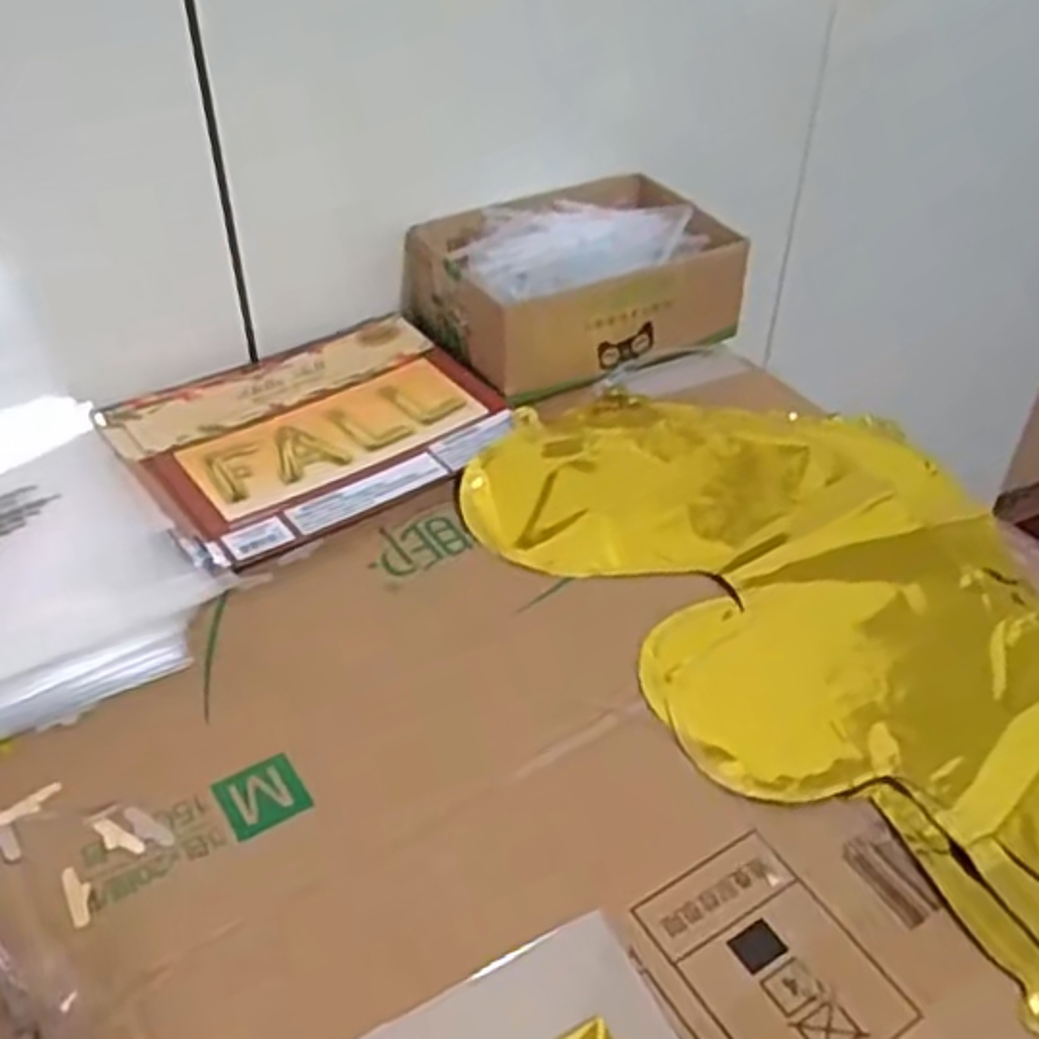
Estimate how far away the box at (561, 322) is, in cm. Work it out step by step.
Endpoints: (412, 322), (745, 240)
True size: about 22.4 cm
Apparent size = sqrt((745 - 412)^2 + (322 - 240)^2) = 343 px
Focal length: about 1080 px
Depth = focal length * true size / apparent size = 1080 * 22.4 / 343 = 70.5 cm
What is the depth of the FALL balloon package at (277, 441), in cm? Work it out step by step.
Endpoints: (151, 494), (488, 385)
True size: about 20.8 cm
Apparent size = sqrt((488 - 151)^2 + (494 - 385)^2) = 354 px
Depth = focal length * true size / apparent size = 1080 * 20.8 / 354 = 63.5 cm
